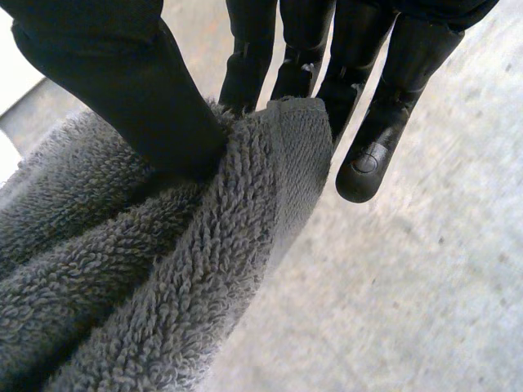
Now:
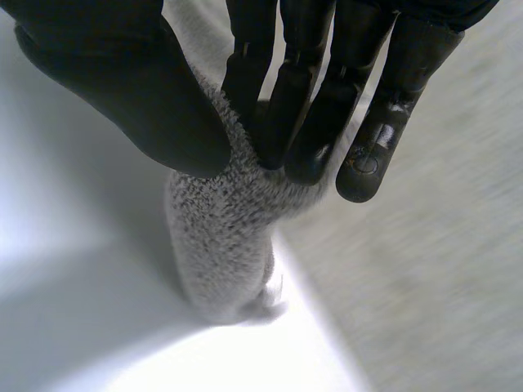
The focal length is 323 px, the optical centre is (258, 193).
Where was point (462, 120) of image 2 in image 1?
[304, 248]
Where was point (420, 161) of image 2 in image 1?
[279, 285]
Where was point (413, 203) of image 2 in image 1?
[278, 324]
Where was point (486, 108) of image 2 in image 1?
[320, 237]
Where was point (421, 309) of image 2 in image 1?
out of view
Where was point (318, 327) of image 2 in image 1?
out of view
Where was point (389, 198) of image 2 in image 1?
[259, 321]
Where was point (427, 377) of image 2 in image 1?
out of view
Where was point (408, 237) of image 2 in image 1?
[279, 356]
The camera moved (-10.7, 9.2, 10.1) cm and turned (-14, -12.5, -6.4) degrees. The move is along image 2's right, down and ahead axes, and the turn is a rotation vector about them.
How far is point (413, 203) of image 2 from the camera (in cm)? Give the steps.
In image 1: (278, 324)
Lens distortion: small
With the camera's turn undone = (278, 324) rotated by (14, 12.5, 6.4) degrees = (337, 247)
Disparity in x = 337 − 413 = -76 px
Pixels from centre = 337 − 258 = 79 px
Depth = (focal length × move right − pixels from centre × move ahead) ÷ disparity = (323 × (-10.7) − 79 × 10.1) ÷ (-76) = (-3456.1 − 797.9) ÷ (-76) = -4254 ÷ (-76) = 56.0 cm
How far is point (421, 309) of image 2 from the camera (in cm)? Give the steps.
In image 1: out of view, so can't triangulate
Estimated depth ≈ 55.2 cm
